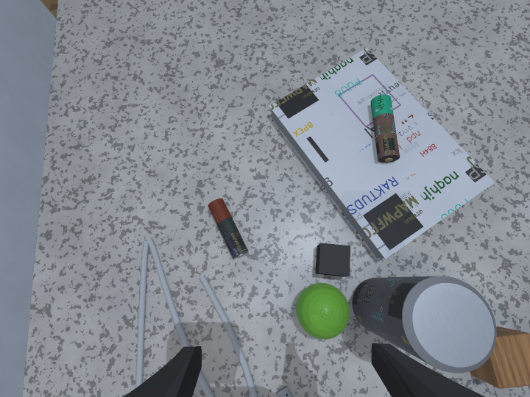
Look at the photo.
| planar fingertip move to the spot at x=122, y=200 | left 171 millimeters, up 43 millimeters |
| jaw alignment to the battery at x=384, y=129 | right 118 millimeters, up 119 millimeters |
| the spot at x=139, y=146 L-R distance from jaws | left 159 millimeters |
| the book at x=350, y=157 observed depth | 312 millimeters |
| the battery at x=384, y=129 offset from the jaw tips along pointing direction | 191 millimeters |
